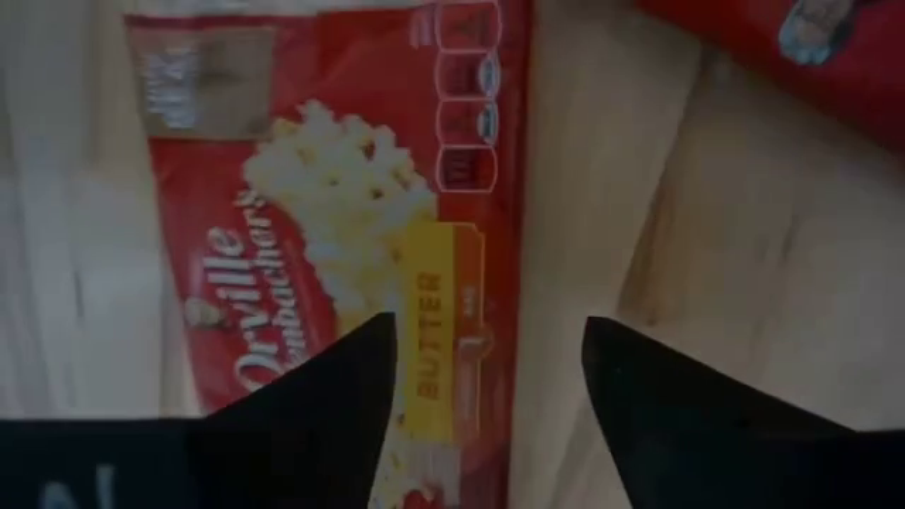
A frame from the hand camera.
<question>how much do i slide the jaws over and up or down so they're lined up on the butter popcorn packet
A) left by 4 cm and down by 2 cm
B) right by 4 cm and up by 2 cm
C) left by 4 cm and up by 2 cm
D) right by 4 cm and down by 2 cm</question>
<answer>C) left by 4 cm and up by 2 cm</answer>
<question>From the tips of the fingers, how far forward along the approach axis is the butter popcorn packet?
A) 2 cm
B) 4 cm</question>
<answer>A) 2 cm</answer>
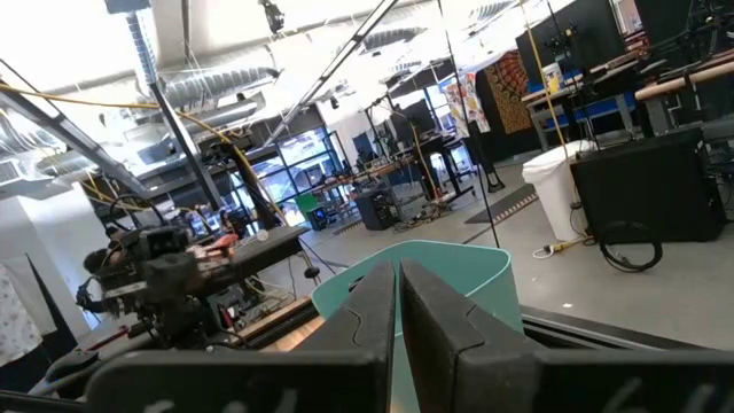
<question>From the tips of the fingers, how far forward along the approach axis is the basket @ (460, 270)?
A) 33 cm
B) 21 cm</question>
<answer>A) 33 cm</answer>
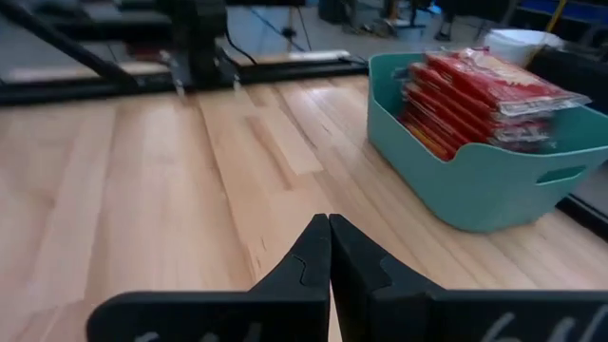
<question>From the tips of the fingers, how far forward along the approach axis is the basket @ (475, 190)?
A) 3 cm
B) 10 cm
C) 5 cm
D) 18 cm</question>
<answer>D) 18 cm</answer>
